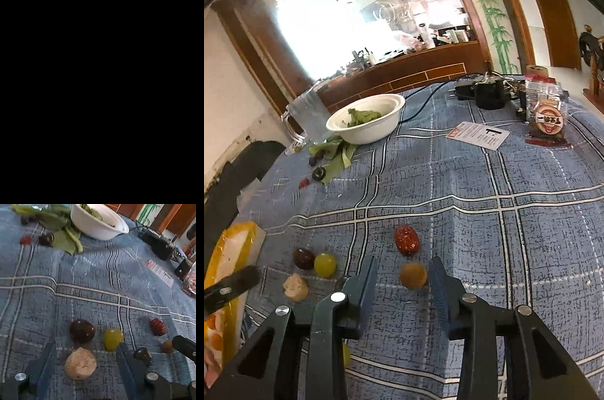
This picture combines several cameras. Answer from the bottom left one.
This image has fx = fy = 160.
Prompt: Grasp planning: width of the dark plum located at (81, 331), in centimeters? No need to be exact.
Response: 3 cm

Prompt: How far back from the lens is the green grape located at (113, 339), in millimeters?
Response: 170 mm

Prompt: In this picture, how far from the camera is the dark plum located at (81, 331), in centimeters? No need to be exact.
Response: 16 cm

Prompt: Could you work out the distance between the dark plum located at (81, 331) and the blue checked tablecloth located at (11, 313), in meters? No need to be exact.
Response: 0.08 m

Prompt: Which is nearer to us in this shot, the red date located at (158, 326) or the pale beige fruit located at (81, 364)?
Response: the pale beige fruit

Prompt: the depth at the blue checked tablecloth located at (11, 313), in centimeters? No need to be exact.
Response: 15 cm

